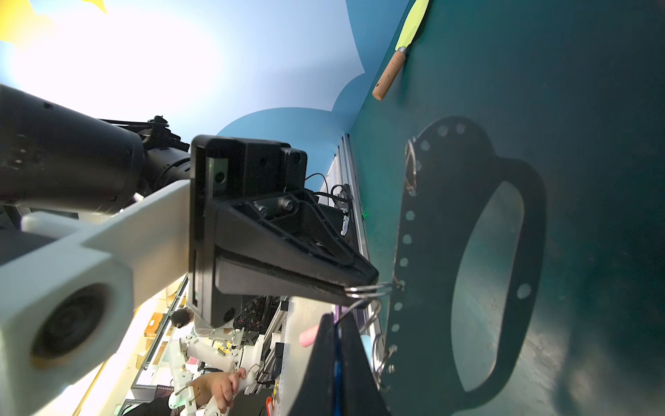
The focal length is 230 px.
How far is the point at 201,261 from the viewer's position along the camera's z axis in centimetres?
12.0

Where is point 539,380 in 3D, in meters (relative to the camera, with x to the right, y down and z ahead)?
(0.114, 0.100, 0.130)

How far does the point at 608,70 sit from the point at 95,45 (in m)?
0.877

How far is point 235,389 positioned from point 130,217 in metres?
0.963

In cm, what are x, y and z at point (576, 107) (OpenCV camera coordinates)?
(15.3, -4.8, 14.8)

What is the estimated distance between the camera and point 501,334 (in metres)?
0.154

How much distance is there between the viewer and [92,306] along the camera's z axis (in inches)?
2.74

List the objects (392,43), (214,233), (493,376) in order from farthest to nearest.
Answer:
(392,43)
(493,376)
(214,233)

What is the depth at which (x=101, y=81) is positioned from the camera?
0.598 metres

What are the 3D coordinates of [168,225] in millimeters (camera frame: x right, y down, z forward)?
(-78, 16, 109)

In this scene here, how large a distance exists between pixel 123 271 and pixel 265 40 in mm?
607

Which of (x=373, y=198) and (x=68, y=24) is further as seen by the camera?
(x=68, y=24)

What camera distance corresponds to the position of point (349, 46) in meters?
0.567

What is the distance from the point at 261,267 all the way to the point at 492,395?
0.552ft

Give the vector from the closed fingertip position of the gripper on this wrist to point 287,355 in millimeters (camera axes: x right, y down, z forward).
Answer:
(-126, 368, 537)

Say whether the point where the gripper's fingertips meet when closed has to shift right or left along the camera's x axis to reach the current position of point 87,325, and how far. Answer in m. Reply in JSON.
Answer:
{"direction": "left", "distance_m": 0.072}

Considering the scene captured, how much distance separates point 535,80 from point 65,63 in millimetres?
934

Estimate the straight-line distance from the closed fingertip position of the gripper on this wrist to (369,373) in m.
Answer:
0.031

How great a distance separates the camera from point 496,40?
8.88 inches

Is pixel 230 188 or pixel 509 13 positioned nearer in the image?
pixel 230 188

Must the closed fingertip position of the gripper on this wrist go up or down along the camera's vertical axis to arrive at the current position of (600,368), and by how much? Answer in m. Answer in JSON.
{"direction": "down", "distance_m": 0.029}

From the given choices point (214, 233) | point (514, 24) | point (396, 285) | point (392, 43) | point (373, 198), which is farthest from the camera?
point (392, 43)

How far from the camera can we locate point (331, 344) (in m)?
0.073

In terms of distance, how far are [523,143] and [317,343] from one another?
194 millimetres

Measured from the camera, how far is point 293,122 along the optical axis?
0.679 m

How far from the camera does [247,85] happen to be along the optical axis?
615mm

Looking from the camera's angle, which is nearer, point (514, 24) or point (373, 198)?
point (514, 24)
